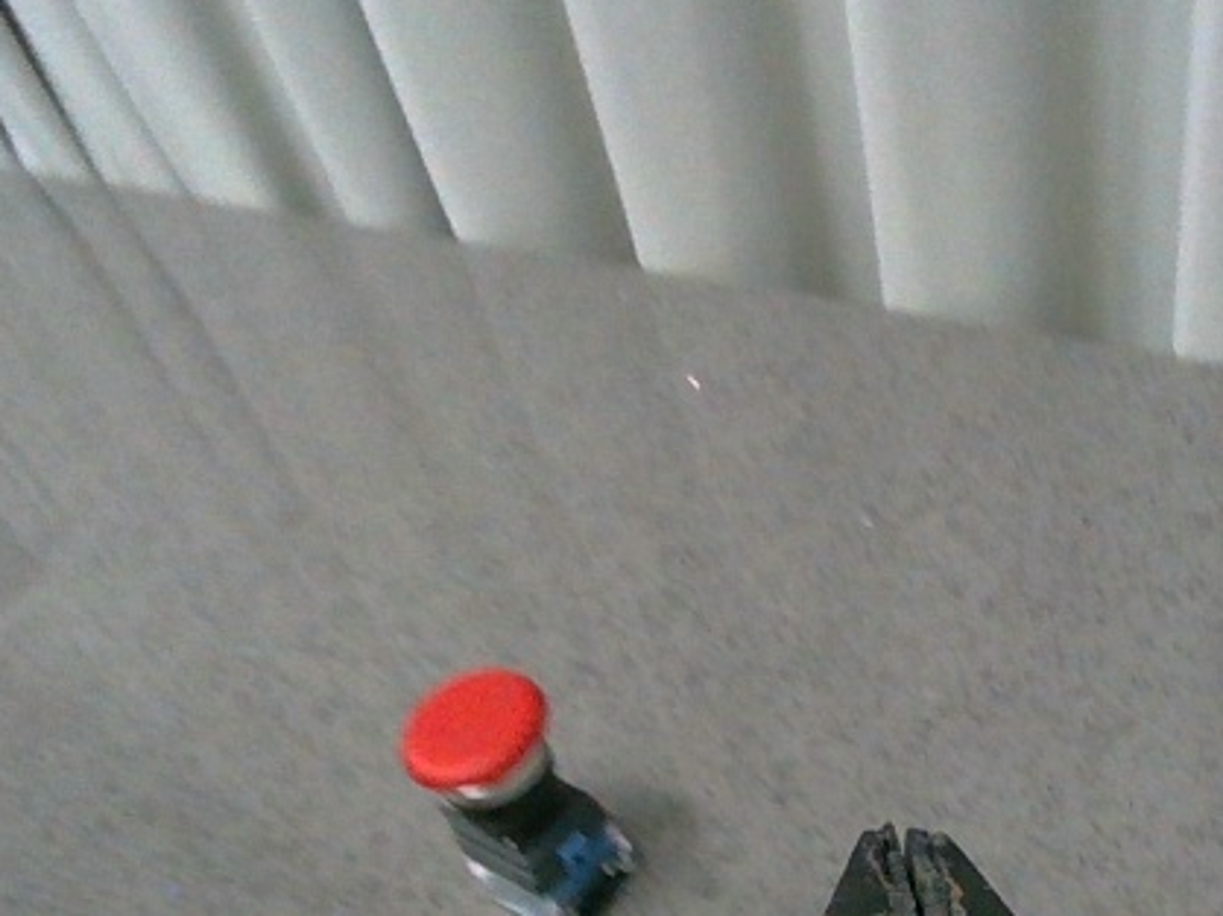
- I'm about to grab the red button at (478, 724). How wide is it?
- 0.036 metres
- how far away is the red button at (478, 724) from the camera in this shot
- 0.287 metres
